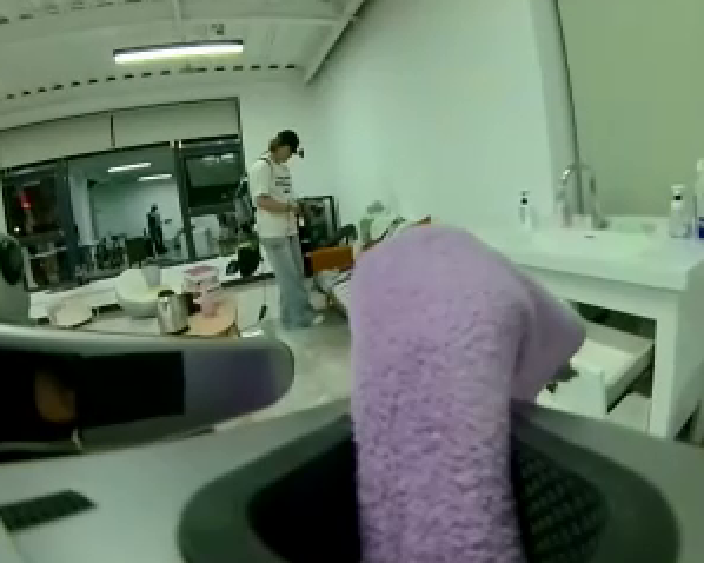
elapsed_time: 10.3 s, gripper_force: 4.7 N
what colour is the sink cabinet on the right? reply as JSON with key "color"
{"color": "white"}
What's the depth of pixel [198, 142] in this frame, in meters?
I'd estimate 4.40 m.
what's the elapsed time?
10.3 s
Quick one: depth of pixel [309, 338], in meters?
Looks like 2.81 m.
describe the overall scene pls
A fuzzy purple cloth hangs right in front of the camera, with grey and black gripper parts around the bottom and left. To the right is a white sink unit with a tap, bottles and a drawer pulled open. Further back, a person in a cap, light t-shirt and jeans stands near dark windows in a bright white room.
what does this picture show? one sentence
A gripper camera view of a fuzzy purple cloth up close, with a white sink counter to the right and a person standing in the room behind.
